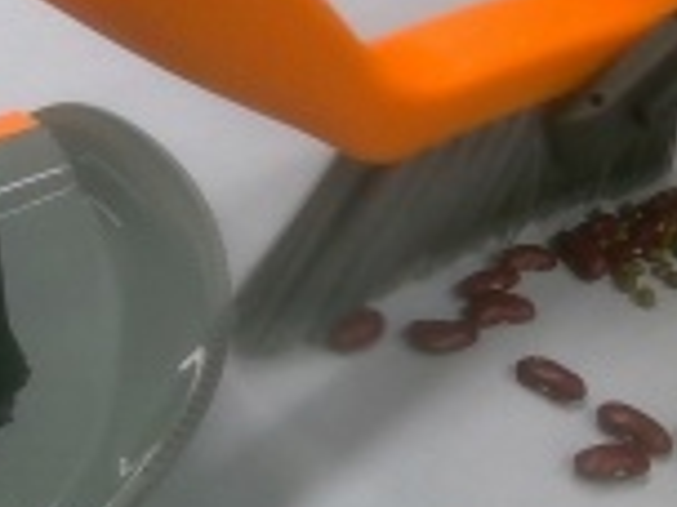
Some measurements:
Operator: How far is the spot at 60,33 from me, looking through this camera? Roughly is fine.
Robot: 0.31 m
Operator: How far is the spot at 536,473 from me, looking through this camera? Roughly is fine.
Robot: 0.20 m
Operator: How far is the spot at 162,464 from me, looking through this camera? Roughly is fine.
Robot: 0.19 m
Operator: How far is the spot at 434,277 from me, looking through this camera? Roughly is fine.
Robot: 0.24 m
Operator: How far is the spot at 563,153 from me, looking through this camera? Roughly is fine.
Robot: 0.21 m
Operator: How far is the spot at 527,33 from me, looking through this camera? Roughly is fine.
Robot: 0.19 m
